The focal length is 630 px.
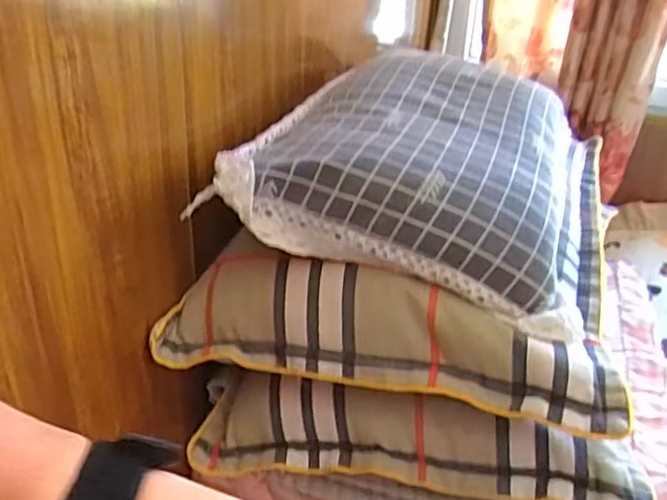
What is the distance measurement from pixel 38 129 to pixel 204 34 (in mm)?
187

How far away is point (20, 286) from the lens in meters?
0.372

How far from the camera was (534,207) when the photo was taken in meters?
0.493

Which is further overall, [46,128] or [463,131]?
[463,131]

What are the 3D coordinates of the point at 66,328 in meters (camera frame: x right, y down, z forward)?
(-0.173, 0.051, 0.417)

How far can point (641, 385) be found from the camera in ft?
2.122

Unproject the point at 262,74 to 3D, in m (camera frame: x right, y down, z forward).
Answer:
(-0.070, -0.172, 0.625)

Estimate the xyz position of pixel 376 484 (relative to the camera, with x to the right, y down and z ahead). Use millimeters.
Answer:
(38, 206, 555)

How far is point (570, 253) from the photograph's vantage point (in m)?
0.569

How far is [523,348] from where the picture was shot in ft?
1.448

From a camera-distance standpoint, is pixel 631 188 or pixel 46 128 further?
pixel 631 188

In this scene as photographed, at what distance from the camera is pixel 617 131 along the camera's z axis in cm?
118.2

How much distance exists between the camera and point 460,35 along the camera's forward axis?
1.336m

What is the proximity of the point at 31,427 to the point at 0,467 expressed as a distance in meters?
0.024

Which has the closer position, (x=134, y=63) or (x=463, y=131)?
(x=134, y=63)

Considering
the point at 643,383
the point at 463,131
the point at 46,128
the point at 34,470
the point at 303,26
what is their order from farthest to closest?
the point at 303,26 > the point at 643,383 > the point at 463,131 > the point at 46,128 > the point at 34,470

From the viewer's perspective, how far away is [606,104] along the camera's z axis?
1171mm

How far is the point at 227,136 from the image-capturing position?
0.575 m

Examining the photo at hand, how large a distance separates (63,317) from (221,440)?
198 millimetres

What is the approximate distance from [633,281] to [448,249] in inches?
18.79

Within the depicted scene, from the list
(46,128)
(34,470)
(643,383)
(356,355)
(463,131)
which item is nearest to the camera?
(34,470)

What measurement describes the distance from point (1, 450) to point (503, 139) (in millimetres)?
474

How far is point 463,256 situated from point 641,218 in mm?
1035
